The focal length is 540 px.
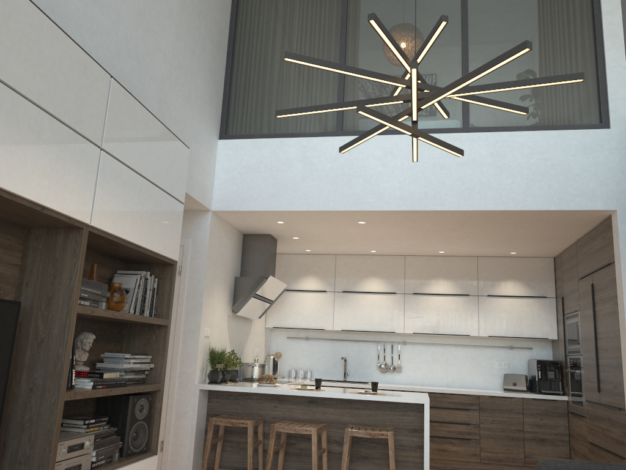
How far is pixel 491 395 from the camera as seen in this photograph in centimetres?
589

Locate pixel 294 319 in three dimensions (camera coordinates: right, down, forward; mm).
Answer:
(-225, 1056, 6758)

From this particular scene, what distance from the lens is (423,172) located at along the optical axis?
473 cm

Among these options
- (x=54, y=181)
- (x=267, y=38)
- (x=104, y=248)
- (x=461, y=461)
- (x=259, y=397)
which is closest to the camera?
(x=54, y=181)

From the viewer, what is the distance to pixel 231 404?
481 cm

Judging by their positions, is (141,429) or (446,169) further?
(446,169)

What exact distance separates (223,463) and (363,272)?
9.50 ft

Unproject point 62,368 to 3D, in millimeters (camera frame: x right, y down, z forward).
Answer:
(-1127, 600, 2435)

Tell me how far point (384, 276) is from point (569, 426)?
2543mm

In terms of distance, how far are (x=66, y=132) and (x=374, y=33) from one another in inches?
140

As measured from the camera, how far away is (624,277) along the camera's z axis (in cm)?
424

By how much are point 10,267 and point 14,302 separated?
235 millimetres

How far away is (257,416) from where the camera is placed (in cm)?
474

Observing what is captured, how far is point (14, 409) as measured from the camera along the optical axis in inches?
95.8

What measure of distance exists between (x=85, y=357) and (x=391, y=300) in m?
4.26

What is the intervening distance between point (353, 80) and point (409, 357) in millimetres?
3471

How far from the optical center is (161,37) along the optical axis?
4.03m

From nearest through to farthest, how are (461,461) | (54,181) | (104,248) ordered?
(54,181) → (104,248) → (461,461)

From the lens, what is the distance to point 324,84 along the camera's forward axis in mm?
5148

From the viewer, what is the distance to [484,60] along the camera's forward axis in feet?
16.1

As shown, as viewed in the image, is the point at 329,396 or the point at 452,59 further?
the point at 452,59

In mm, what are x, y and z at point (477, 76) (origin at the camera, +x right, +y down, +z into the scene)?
(557, -537, 1841)

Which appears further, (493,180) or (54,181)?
(493,180)
